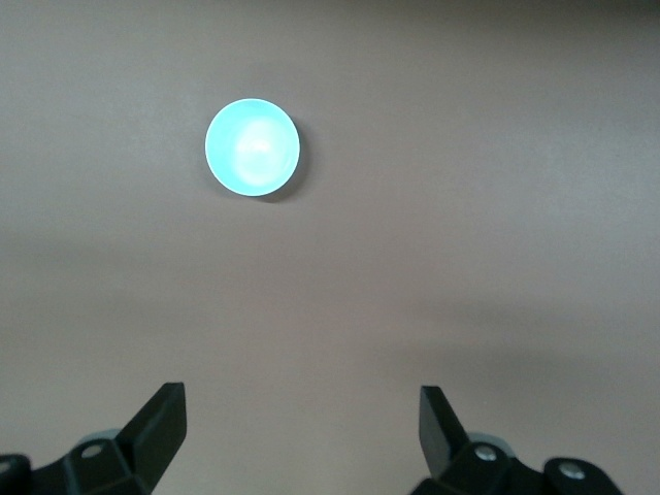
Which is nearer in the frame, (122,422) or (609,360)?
(609,360)

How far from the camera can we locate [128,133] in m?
0.544

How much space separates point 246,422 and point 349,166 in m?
0.404

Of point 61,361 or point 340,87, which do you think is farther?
point 61,361

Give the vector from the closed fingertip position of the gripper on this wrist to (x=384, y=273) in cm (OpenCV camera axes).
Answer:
(8.2, -2.5, 39.3)

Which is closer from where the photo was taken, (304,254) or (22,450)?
(304,254)

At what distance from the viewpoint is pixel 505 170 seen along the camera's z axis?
20.97 inches

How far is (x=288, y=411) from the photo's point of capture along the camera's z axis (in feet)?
1.934

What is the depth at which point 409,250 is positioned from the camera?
551 millimetres

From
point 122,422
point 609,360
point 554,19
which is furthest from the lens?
point 122,422

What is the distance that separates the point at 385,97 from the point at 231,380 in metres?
0.454

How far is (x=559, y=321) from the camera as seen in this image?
1.823ft

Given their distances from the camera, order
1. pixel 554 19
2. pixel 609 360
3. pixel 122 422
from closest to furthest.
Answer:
pixel 554 19 → pixel 609 360 → pixel 122 422

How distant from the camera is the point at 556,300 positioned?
553 mm

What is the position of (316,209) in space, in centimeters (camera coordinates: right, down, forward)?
(-2.3, -5.4, 54.9)

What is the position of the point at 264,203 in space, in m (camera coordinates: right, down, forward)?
(-0.094, -0.063, 0.550)

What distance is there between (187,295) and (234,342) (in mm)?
96

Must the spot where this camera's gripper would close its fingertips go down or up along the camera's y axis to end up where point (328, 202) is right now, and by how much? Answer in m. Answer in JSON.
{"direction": "up", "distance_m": 0.123}

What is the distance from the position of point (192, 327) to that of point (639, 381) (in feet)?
2.113

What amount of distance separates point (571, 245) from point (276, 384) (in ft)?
1.504

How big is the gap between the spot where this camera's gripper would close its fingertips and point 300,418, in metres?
0.468

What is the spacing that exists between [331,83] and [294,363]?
39.3 cm

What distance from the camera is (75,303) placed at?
1.900 ft

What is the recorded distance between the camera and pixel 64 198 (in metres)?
0.559

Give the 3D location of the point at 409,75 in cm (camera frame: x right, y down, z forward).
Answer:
(10.1, -22.7, 52.1)

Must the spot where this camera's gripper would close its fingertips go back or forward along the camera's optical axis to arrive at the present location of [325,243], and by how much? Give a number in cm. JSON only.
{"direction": "forward", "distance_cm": 39.1}

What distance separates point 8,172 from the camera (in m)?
0.556
